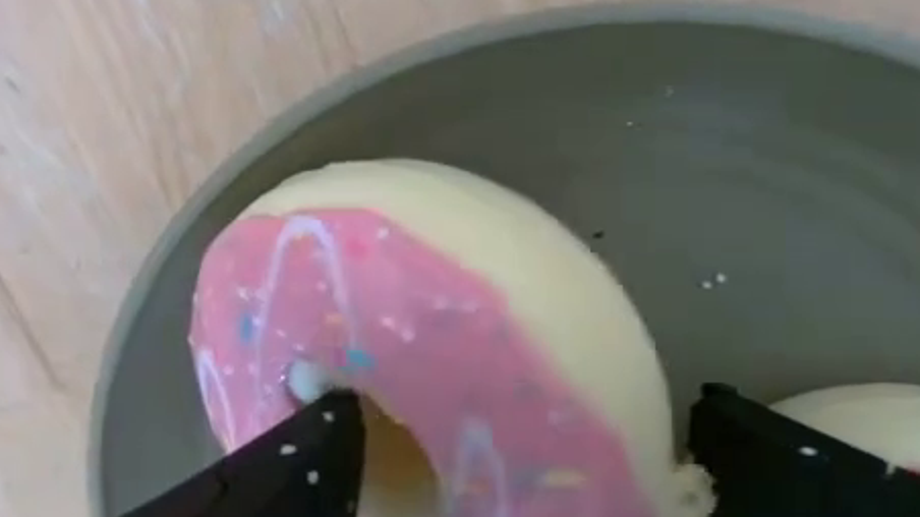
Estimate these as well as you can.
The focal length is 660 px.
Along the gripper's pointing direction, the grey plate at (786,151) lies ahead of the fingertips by 1.7 cm.
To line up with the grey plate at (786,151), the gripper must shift right.
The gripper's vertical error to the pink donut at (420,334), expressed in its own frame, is 1.8 cm up.
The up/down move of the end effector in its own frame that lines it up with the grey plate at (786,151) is 3.9 cm up.
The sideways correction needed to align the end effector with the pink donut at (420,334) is 1.7 cm left.
